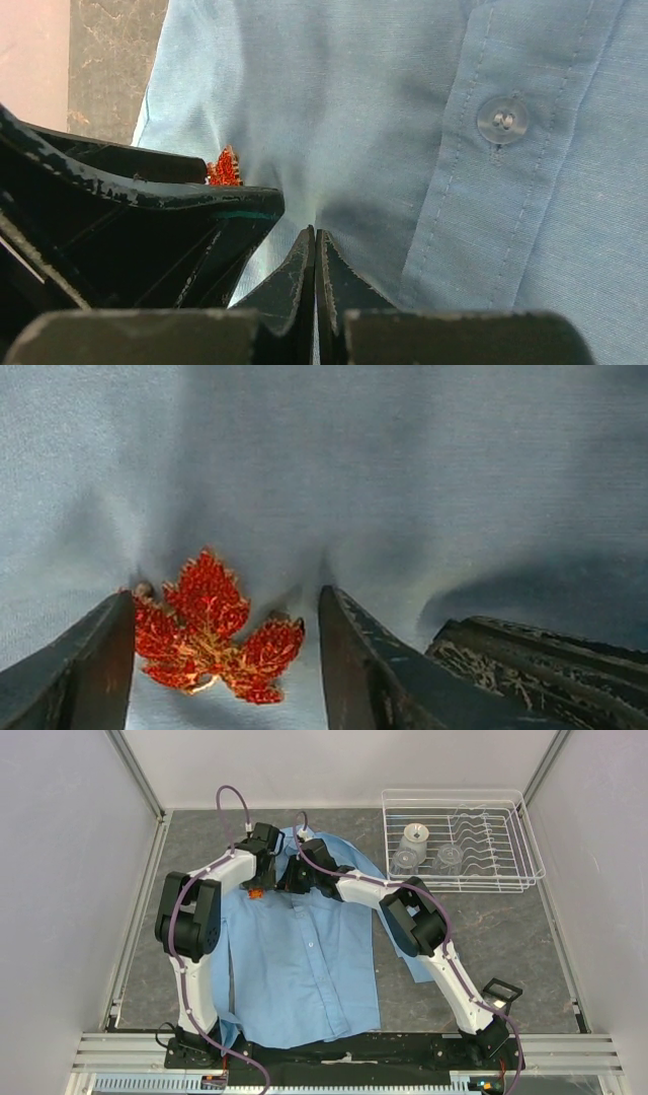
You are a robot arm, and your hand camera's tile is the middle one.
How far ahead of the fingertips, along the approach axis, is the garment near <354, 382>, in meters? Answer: 0.021m
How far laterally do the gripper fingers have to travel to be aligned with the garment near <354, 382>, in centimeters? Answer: 2.5cm right
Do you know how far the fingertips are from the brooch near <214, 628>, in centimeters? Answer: 0.6cm
